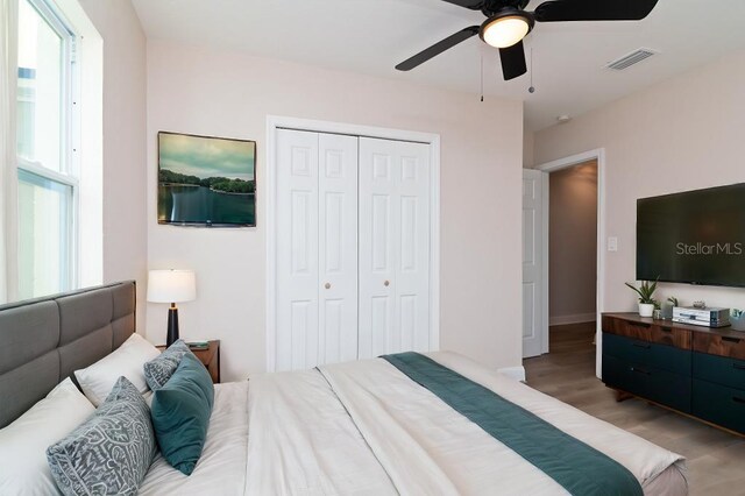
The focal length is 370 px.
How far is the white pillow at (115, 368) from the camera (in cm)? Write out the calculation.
Edges: (86, 397), (159, 350)
Actual span ≈ 34.4 cm
Apparent span = √((159 - 86)² + (397 - 350)²) = 87 px
Distance from the camera = focal length × actual span / apparent span = 370 × 34.4 / 87 = 146.3 cm
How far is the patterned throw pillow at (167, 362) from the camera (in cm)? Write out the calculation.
Edges: (145, 380), (189, 348)
Actual span ≈ 23.1 cm
Apparent span = √((189 - 145)² + (380 - 348)²) = 54 px
Distance from the camera = focal length × actual span / apparent span = 370 × 23.1 / 54 = 158.3 cm
